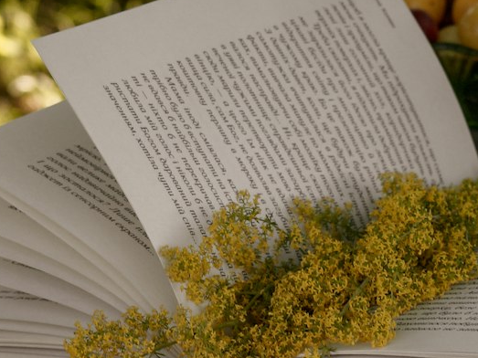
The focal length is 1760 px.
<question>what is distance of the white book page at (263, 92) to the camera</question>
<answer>0.687 metres</answer>
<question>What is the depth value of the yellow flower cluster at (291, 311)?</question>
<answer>0.611 metres</answer>
